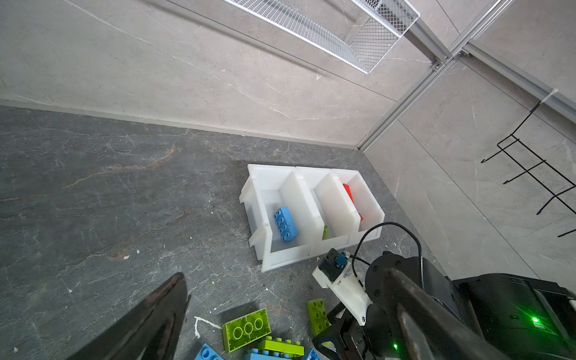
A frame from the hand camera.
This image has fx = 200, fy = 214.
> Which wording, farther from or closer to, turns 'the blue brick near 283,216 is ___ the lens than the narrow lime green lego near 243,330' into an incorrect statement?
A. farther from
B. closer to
B
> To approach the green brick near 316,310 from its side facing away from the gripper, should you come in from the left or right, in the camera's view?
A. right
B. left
A
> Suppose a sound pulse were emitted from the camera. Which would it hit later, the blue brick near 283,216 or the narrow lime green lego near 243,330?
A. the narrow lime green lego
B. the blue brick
B
